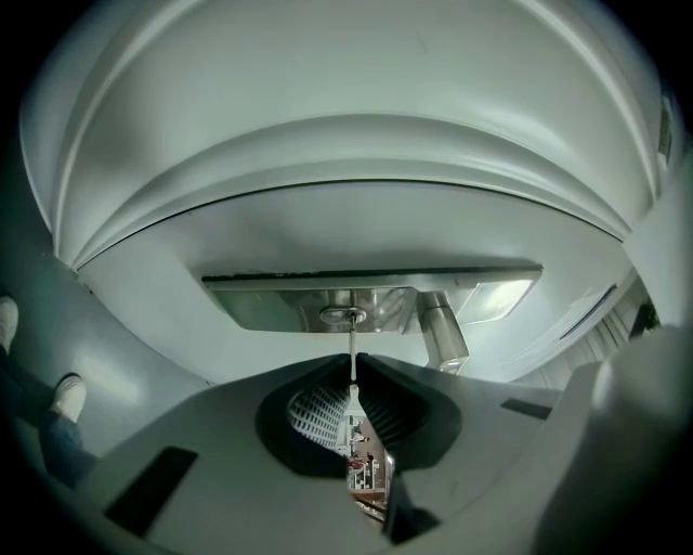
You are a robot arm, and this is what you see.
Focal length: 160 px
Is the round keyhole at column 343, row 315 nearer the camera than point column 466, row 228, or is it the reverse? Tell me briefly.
Point column 466, row 228, it seems.
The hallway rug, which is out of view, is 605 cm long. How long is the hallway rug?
The hallway rug is 605 cm long.
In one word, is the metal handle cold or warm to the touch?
Unknown
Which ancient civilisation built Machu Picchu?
The Inca
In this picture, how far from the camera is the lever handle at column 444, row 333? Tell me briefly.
It's 10.4 cm away.
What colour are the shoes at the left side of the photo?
The shoes are white or cream.
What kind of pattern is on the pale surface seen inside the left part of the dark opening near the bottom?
A grid of small holes
